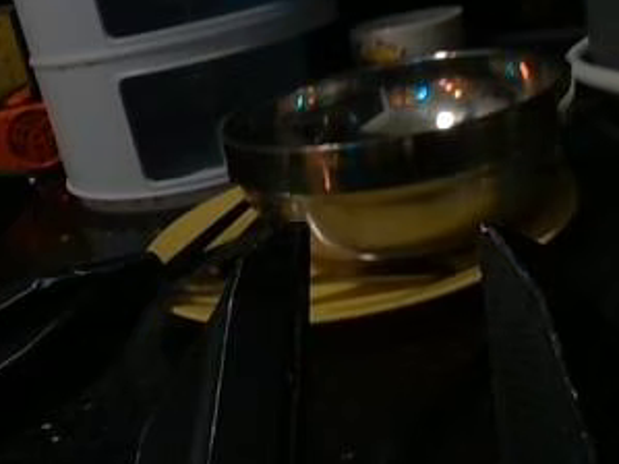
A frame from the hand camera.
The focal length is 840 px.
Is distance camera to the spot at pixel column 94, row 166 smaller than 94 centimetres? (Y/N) Y
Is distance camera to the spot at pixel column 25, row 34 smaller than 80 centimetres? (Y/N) Y
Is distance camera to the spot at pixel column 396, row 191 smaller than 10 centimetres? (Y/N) N
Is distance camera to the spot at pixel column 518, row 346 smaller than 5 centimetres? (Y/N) N
